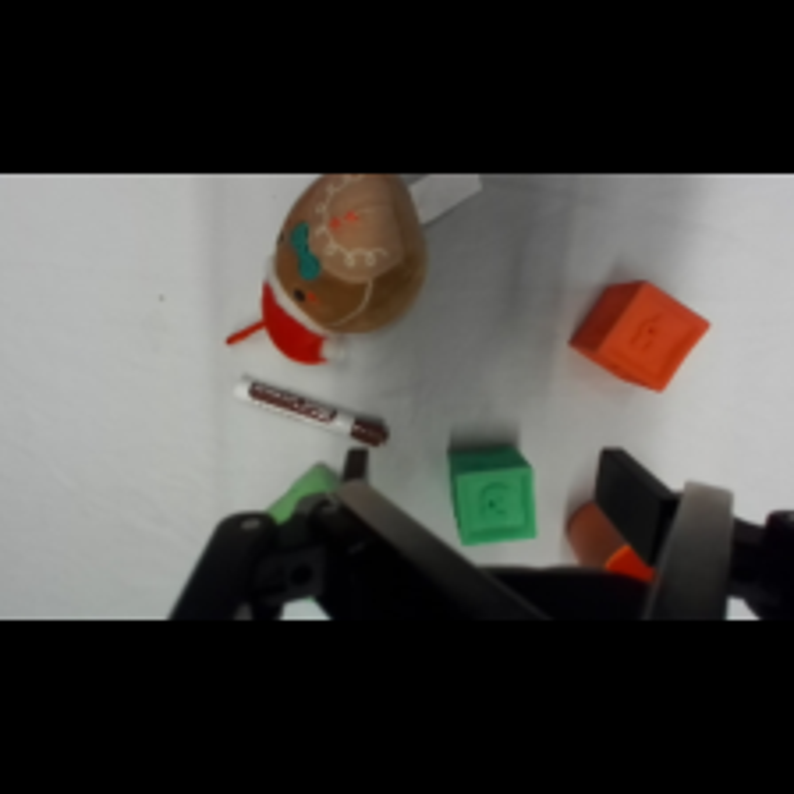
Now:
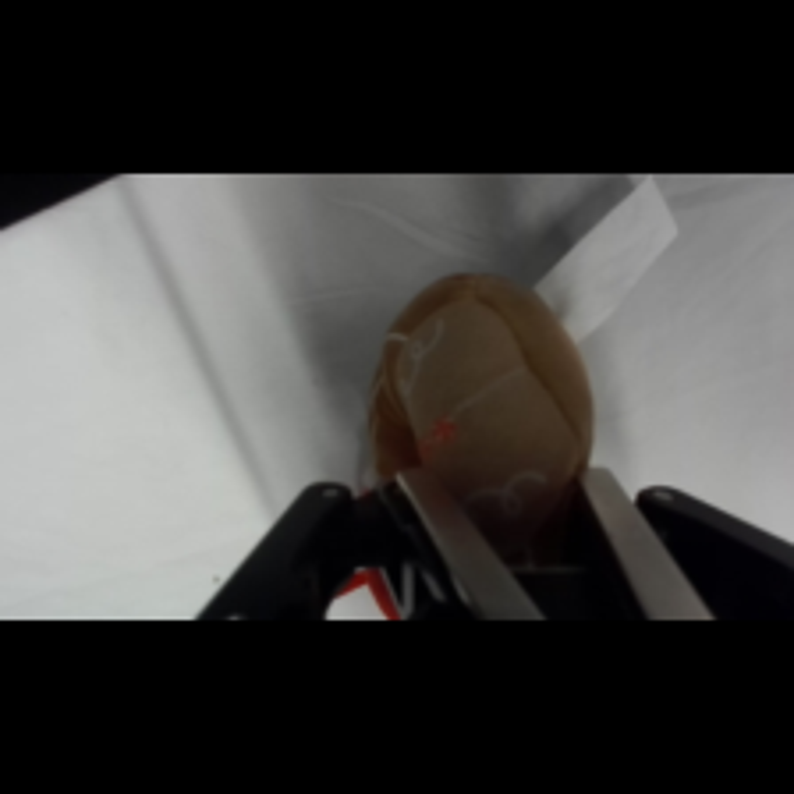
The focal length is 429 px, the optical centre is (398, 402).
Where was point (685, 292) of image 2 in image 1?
[485, 232]
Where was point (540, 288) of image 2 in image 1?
[412, 194]
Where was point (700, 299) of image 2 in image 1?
[491, 239]
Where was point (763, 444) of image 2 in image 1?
[500, 335]
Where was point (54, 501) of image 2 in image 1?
[81, 203]
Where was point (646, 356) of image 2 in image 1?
[456, 259]
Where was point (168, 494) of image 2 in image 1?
[158, 229]
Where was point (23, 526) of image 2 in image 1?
[51, 211]
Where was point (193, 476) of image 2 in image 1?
[178, 224]
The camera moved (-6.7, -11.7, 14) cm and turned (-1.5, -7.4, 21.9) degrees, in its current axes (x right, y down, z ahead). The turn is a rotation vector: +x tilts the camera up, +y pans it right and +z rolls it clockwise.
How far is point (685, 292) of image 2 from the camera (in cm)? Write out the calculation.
In image 1: (485, 232)
Lens distortion: small
Without the rotation = (485, 232) rotated by (1.5, 7.4, -21.9) degrees = (469, 183)
Parallax in x = 469 − 685 = -216 px
Pixels from centre = 469 − 398 = 71 px
Depth = (focal length × move right − pixels from centre × move ahead) ÷ parallax = (429 × (-6.7) − 71 × 14) ÷ (-216) = (-2874.3 − 994) ÷ (-216) = -3868.3 ÷ (-216) = 17.9 cm
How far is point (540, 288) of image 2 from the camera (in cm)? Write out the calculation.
In image 1: (412, 194)
Lens distortion: small
Without the rotation = (412, 194) rotated by (1.5, 7.4, -21.9) degrees = (385, 180)
Parallax in x = 385 − 540 = -155 px
Pixels from centre = 385 − 398 = -13 px
Depth = (focal length × move right − pixels from centre × move ahead) ÷ parallax = (429 × (-6.7) − (-13) × 14) ÷ (-155) = (-2874.3 − (-182)) ÷ (-155) = -2692.3 ÷ (-155) = 17.4 cm
